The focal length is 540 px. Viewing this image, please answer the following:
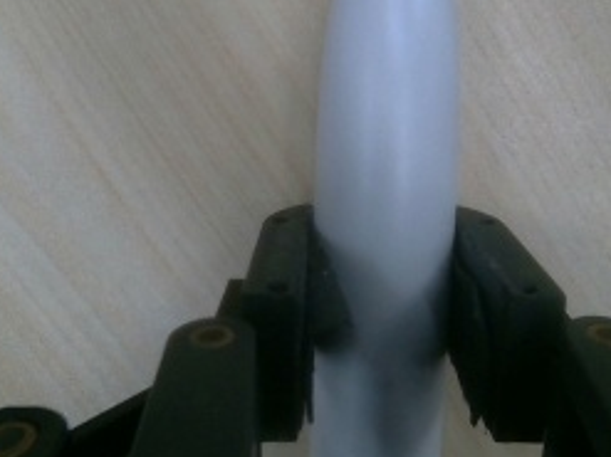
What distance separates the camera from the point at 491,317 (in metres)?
0.076

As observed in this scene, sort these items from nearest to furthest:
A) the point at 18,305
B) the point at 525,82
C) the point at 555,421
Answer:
the point at 555,421 → the point at 525,82 → the point at 18,305

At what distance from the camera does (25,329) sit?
0.126 meters

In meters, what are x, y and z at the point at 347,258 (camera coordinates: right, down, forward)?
(0.007, 0.005, 0.087)

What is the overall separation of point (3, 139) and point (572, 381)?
0.114 meters

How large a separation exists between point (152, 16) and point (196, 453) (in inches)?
3.37

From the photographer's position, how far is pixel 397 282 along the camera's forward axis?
86mm

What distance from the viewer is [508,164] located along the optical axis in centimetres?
10.9

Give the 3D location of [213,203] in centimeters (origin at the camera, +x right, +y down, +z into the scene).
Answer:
(-1.9, -0.5, 11.5)

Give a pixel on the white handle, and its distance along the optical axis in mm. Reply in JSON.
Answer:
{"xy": [387, 102], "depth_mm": 81}

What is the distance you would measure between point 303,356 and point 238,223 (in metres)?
0.047

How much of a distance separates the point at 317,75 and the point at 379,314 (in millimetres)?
50

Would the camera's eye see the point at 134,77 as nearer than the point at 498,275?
No

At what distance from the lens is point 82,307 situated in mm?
124

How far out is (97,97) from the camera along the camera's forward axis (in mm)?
111

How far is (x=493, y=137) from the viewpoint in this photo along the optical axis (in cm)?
10.8

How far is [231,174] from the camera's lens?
0.113 metres

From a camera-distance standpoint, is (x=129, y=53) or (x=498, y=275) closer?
(x=498, y=275)
